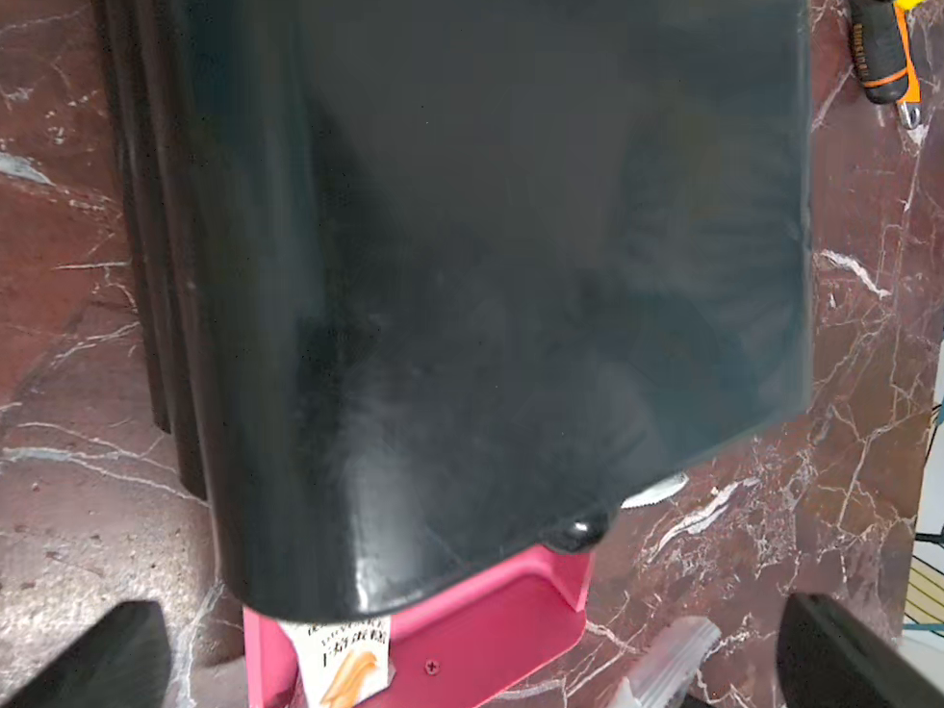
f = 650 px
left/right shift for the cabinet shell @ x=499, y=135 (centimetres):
right 0.6
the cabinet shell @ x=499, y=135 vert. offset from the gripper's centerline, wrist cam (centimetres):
up 4.7
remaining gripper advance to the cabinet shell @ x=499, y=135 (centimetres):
7.3
